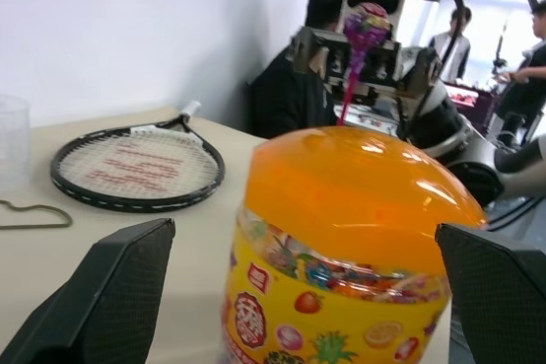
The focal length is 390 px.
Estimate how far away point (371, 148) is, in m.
0.208
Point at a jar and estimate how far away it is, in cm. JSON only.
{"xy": [345, 267], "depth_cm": 17.9}
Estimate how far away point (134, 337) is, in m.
0.076
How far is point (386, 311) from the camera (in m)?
0.187
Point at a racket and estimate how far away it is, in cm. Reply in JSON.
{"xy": [138, 167], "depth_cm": 62.5}
